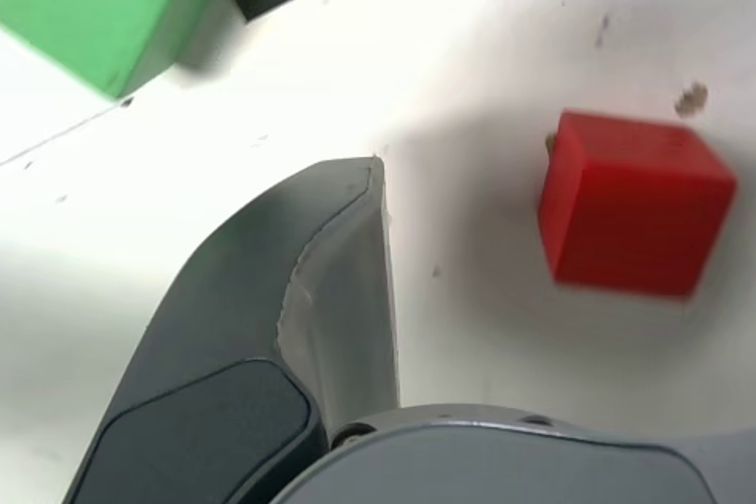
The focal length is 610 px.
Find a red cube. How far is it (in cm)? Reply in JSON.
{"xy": [637, 195], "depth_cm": 16.0}
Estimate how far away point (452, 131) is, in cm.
20.2
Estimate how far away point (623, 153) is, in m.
0.165
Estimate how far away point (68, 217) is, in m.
0.237
